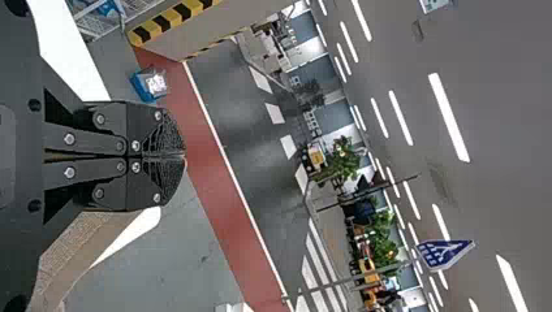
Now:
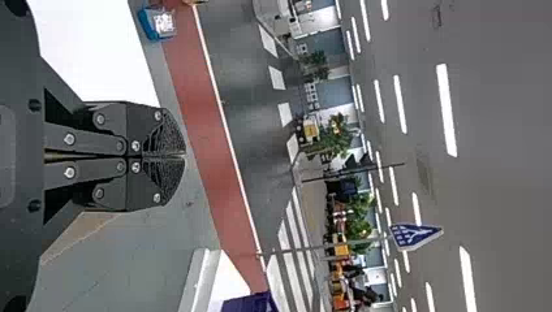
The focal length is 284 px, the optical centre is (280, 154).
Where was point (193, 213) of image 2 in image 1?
[209, 268]
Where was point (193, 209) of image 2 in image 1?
[209, 264]
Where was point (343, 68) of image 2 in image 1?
[337, 91]
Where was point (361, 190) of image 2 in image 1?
[379, 209]
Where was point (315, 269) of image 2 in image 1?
[347, 302]
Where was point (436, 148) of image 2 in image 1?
[447, 156]
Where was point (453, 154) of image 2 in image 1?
[465, 159]
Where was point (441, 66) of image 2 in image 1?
[434, 76]
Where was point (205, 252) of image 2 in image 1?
[226, 308]
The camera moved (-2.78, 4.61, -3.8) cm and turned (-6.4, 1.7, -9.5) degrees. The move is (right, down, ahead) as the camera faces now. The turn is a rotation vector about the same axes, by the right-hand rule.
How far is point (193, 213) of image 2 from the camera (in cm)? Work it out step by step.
Same point in image 1: (209, 268)
Lens distortion: small
Without the rotation = (209, 268) rotated by (6.4, -1.7, 9.5) degrees = (188, 220)
Disparity in y = 220 - 213 = 7 px, too small to triangulate
Depth ≈ 215.4 cm
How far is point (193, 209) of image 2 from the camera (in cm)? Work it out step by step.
Same point in image 1: (209, 264)
Lens distortion: small
Without the rotation = (209, 264) rotated by (6.4, -1.7, 9.5) degrees = (188, 216)
Disparity in y = 216 - 209 = 7 px, too small to triangulate
Depth ≈ 216.3 cm
